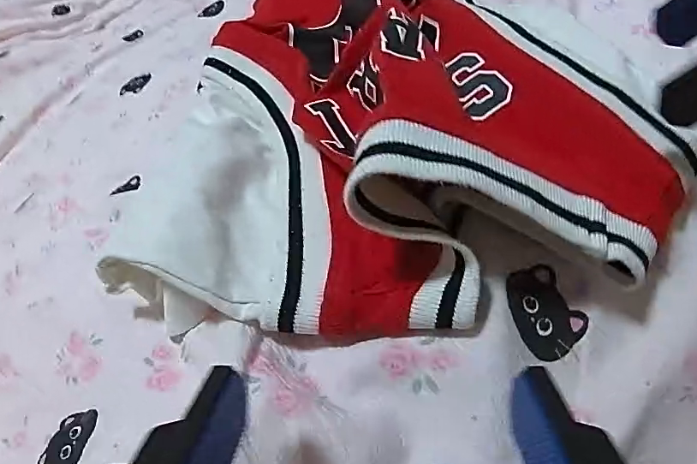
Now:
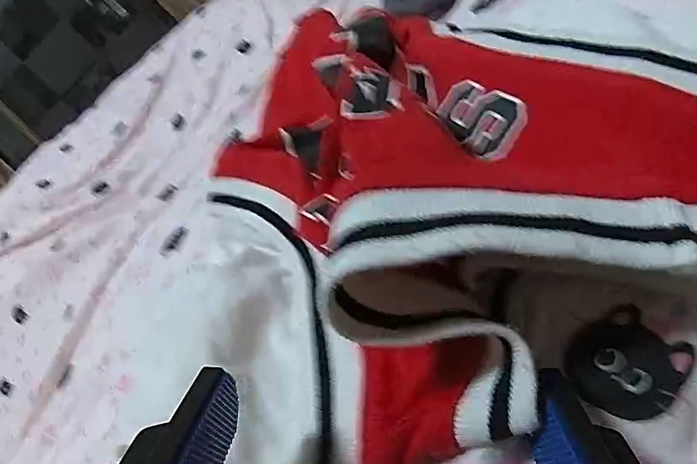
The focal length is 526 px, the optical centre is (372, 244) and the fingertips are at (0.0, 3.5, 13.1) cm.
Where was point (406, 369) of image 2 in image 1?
[370, 251]
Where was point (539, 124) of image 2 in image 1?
[520, 109]
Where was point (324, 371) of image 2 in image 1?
[295, 238]
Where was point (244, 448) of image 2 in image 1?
[216, 281]
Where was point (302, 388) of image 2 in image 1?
[273, 246]
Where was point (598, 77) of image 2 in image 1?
[576, 93]
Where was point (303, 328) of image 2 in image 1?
[280, 199]
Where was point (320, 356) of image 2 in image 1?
[292, 226]
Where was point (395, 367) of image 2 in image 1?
[360, 246]
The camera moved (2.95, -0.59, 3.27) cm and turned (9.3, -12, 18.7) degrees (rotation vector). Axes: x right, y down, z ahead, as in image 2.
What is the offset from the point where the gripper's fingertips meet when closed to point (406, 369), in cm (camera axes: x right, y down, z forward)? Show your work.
Same point in image 1: (370, 251)
Lens distortion: small
Corrected for the turn = (370, 251) rotated by (-9.3, 12, -18.7) degrees = (498, 319)
Parallax in x = 498 - 406 = 92 px
Pixels from centre = 498 - 372 = 126 px
Depth = (focal length * move right - pixels from centre * move ahead) / parallax = (526 * 2.95 - 126 * 3.27) / 92 = (1551.7 - 412.02) / 92 = 1139.68 / 92 = 12.4 cm
Right of the camera = (x - centre x) * depth / focal length = (406 - 372) * 12.4 / 526 = 0.8 cm
Down from the camera = (y - centre y) * depth / focal length = (369 - 244) * 12.4 / 526 = 2.9 cm
Offset = (right, down, depth) - fingertips = (0.8, 2.9, 12.4) - (0.0, 3.5, 13.1) = (0.8, -0.6, -0.7) cm
Would the fingertips close on that exact spot? yes
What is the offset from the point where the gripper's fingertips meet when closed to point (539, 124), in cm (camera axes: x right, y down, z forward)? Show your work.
Same point in image 1: (520, 109)
Lens distortion: small
Corrected for the turn = (520, 109) rotated by (-9.3, 12, -18.7) degrees = (597, 130)
Parallax in x = 597 - 539 = 58 px
Pixels from centre = 597 - 372 = 225 px
Depth = (focal length * move right - pixels from centre * move ahead) / parallax = (526 * 2.95 - 225 * 3.27) / 58 = (1551.7 - 735.75) / 58 = 815.95 / 58 = 14.1 cm
Right of the camera ~ 4.7 cm
Down from the camera ~ -3.4 cm
Offset = (right, down, depth) - fingertips = (4.7, -3.4, 14.1) - (0.0, 3.5, 13.1) = (4.7, -6.9, 1.0) cm
Would the fingertips close on that exact spot? no
